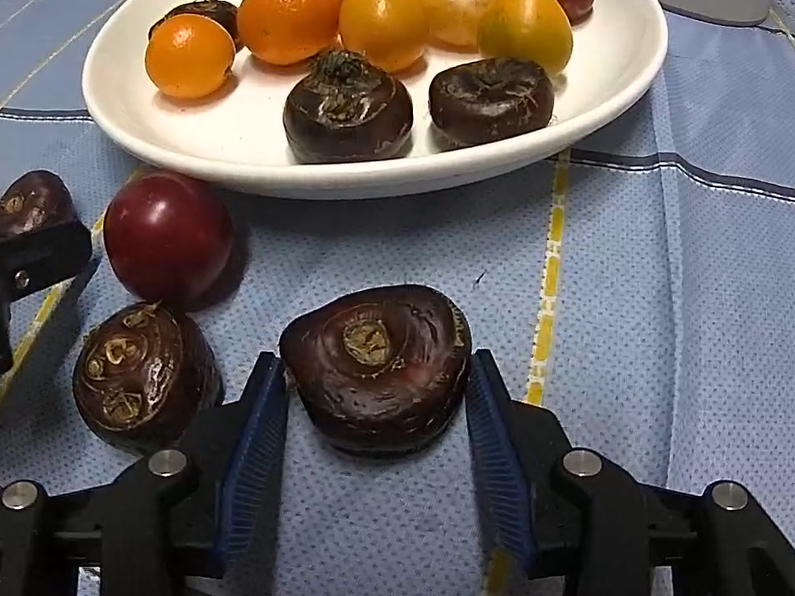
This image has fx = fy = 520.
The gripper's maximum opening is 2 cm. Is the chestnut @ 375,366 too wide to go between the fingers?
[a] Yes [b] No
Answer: a
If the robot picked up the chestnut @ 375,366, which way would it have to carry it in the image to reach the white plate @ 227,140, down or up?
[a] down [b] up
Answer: b
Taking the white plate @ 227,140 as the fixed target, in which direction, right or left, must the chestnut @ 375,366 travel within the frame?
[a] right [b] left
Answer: b
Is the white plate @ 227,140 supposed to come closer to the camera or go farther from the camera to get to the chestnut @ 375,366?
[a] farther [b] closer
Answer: b
